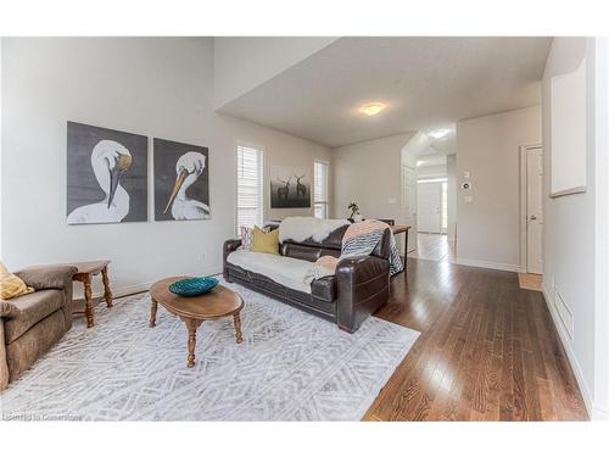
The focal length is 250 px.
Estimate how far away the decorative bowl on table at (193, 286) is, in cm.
198.4
